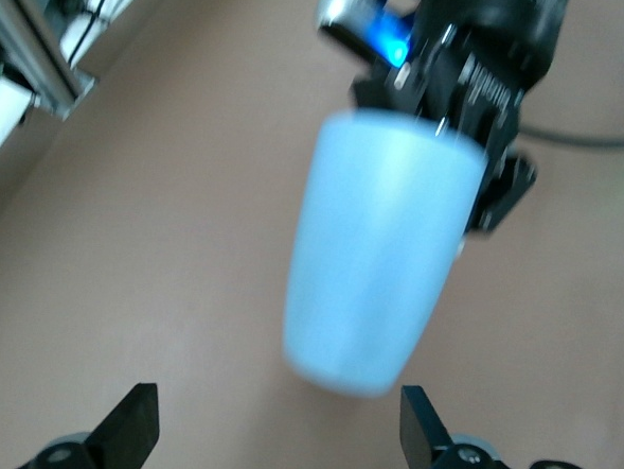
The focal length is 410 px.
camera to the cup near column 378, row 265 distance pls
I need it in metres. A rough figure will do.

Its depth is about 0.18 metres.

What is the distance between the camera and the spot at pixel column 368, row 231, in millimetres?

I'd estimate 180 millimetres.

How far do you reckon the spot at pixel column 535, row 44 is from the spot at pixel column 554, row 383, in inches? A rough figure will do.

Roughly 20 inches.

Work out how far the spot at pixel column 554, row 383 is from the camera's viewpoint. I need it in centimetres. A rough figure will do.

That's 57 centimetres.

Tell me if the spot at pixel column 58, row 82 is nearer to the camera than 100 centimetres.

yes

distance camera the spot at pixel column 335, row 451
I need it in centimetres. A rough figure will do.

Roughly 50 centimetres from the viewpoint.

